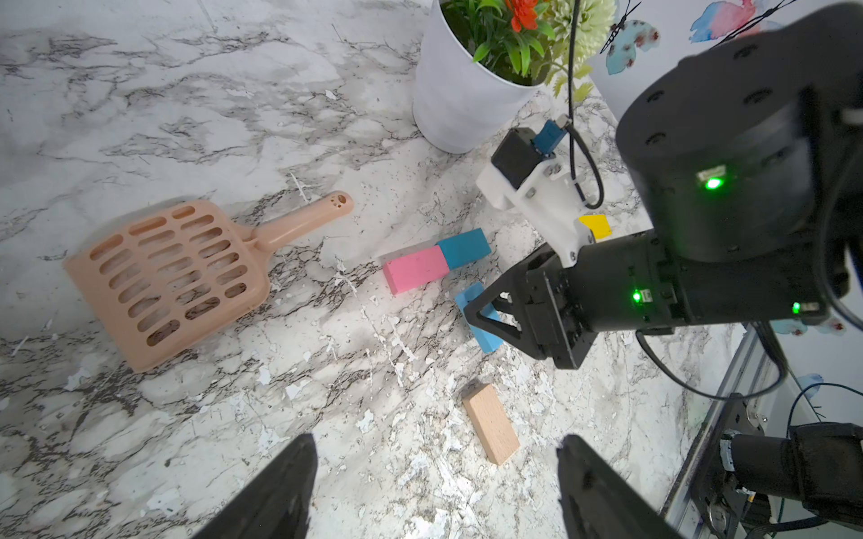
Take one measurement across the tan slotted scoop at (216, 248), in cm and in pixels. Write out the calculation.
Actual size ≈ 8.7 cm
Opposite edges: (188, 201), (252, 309)
Size in pixels = √((252 - 188)² + (309 - 201)²) = 126 px
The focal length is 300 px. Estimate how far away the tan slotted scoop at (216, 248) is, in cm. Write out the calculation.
Depth = focal length · actual size / size in pixels = 300 · 8.7 / 126 = 20.7 cm
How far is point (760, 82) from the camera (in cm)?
9.1
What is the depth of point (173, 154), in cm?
24.7
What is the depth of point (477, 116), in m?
0.303
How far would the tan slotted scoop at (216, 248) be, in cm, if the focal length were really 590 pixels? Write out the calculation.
Depth = focal length · actual size / size in pixels = 590 · 8.7 / 126 = 40.7 cm
